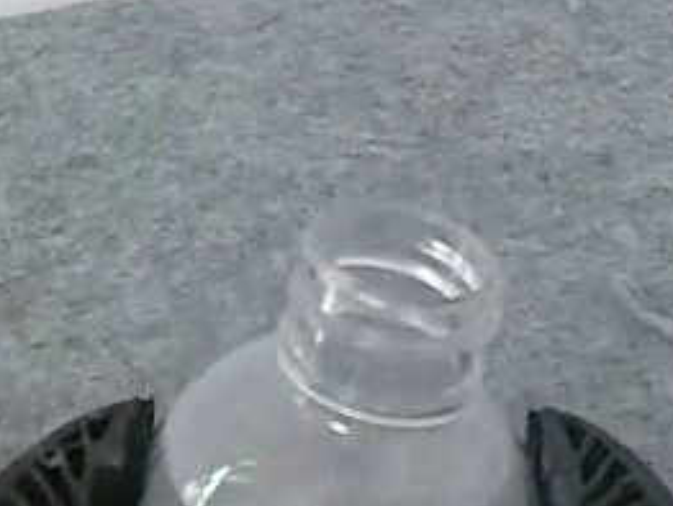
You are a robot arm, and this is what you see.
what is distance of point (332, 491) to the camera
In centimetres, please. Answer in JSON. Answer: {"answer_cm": 12.2}
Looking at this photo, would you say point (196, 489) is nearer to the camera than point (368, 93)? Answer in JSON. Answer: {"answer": true}
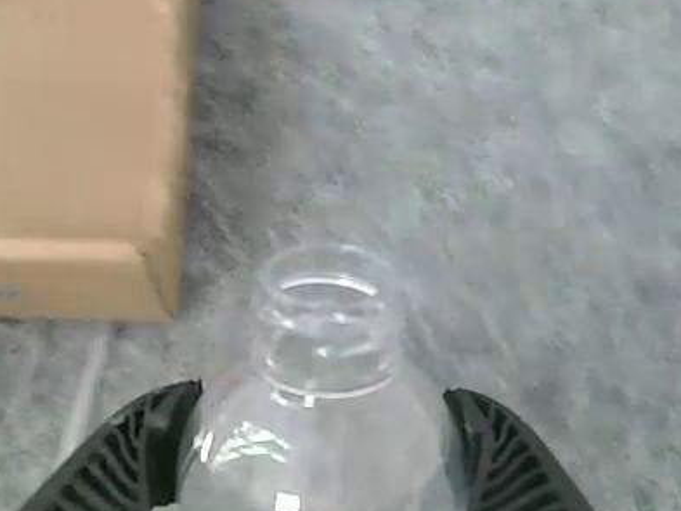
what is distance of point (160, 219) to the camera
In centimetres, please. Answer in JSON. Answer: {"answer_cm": 18.7}
